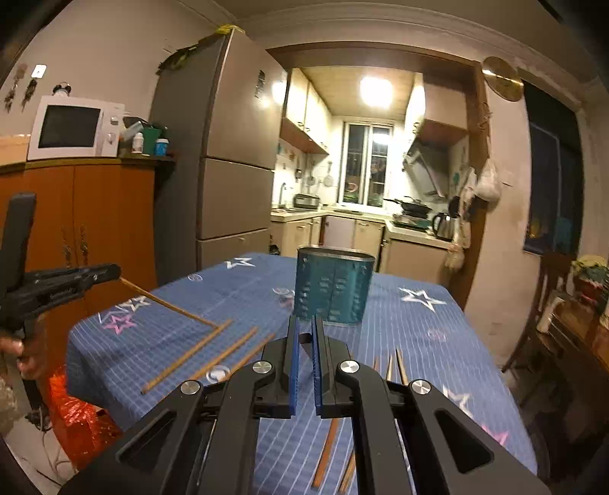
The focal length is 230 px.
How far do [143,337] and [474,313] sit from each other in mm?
1678

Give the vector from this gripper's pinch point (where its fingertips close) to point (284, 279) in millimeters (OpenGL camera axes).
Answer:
(-56, -22, -564)

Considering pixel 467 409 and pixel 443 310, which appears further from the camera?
pixel 443 310

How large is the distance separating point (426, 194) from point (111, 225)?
278.0cm

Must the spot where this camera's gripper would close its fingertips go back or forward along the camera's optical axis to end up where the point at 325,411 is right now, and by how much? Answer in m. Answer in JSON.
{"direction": "back", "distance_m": 0.068}

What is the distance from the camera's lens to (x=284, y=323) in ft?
1.47

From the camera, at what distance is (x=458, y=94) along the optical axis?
44.80 inches

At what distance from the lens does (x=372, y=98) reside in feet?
7.69

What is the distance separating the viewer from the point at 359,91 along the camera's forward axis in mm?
2206

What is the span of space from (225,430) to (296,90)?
2.45 meters

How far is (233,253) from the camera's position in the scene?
1.13 m

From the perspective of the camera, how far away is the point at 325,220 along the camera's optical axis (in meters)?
3.17

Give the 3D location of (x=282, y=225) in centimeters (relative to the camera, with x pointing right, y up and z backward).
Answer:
(-16.4, 26.5, -183.6)

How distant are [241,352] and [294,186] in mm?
3188

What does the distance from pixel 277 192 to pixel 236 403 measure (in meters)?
2.82

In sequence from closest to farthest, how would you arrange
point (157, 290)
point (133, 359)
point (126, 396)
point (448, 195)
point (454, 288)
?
point (126, 396) < point (133, 359) < point (157, 290) < point (454, 288) < point (448, 195)

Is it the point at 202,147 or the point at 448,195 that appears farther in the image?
the point at 448,195

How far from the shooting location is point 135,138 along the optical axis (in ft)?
2.25

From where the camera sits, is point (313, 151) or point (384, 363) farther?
point (313, 151)

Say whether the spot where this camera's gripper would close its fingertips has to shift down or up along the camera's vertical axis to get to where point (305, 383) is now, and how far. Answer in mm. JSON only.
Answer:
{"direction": "down", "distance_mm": 141}

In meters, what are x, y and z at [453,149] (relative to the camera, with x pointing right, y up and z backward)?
(1.386, 1.020, -1.662)

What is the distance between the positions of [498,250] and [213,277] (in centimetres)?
154.7

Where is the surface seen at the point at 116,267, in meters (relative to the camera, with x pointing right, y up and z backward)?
(-0.206, -0.009, -0.198)

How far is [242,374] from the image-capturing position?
68 mm

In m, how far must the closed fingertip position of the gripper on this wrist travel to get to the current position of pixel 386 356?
0.30

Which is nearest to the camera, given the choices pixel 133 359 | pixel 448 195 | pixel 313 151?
pixel 133 359

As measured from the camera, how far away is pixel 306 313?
465 mm
